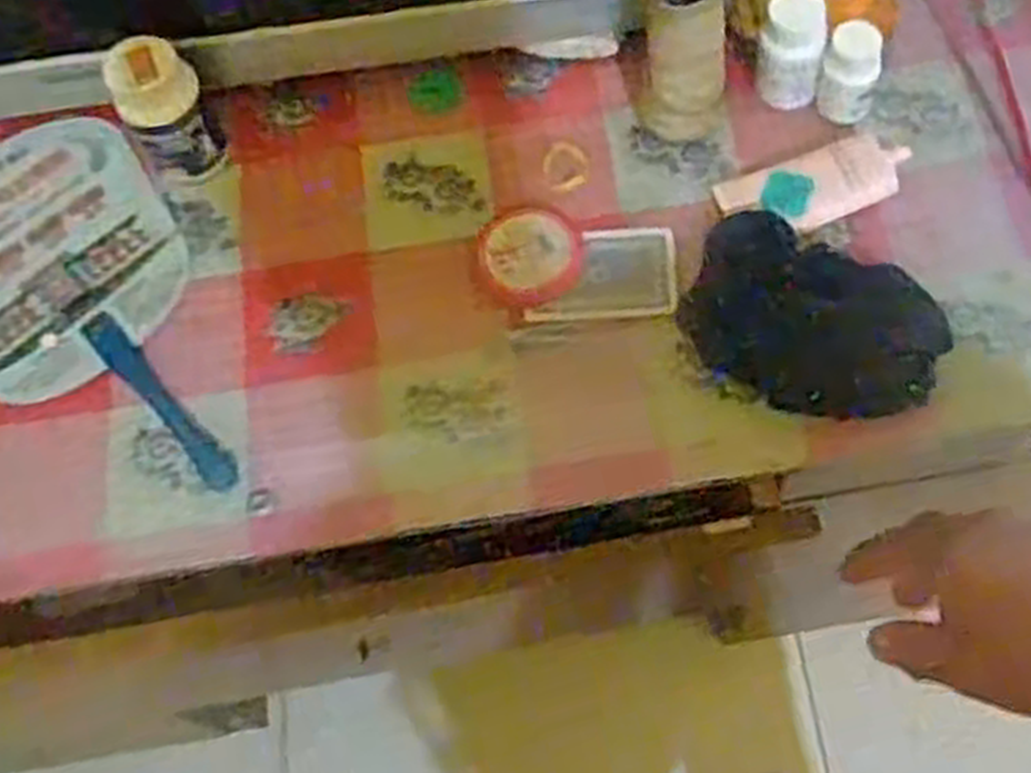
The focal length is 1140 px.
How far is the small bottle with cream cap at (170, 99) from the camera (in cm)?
65.1
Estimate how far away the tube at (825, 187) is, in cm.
65.9
